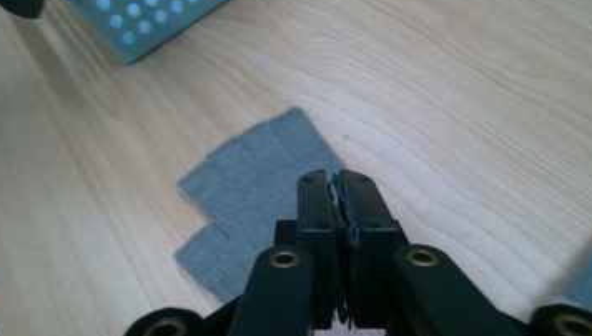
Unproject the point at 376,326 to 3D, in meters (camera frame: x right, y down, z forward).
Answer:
(0.018, 0.034, 0.077)

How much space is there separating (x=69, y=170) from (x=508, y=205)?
281 millimetres

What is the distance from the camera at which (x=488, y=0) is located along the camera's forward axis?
0.871 ft

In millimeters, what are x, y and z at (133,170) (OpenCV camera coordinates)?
(-109, 2, 244)

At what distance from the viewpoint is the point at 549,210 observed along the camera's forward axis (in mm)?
188

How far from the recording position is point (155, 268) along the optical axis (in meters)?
0.208

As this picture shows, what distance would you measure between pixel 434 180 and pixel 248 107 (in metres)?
0.132

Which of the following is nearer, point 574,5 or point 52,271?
point 52,271

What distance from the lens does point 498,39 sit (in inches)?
9.74

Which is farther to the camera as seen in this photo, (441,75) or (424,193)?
(441,75)

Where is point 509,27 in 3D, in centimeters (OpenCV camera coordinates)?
(14.9, -9.8, 25.0)

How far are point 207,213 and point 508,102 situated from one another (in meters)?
0.197

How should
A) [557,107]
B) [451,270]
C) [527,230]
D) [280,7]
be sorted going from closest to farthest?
1. [451,270]
2. [527,230]
3. [557,107]
4. [280,7]

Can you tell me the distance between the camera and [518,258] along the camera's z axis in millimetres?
180

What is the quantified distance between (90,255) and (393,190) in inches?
7.31

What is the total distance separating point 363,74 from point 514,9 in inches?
4.76

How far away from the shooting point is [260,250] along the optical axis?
193mm

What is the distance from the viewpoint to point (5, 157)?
0.883 feet

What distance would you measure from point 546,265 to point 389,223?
0.490 feet

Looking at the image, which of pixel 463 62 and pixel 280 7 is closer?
pixel 463 62

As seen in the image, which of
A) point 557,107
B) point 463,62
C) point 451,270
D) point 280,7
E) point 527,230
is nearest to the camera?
point 451,270

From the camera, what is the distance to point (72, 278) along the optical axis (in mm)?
214

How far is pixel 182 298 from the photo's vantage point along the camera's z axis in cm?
19.7
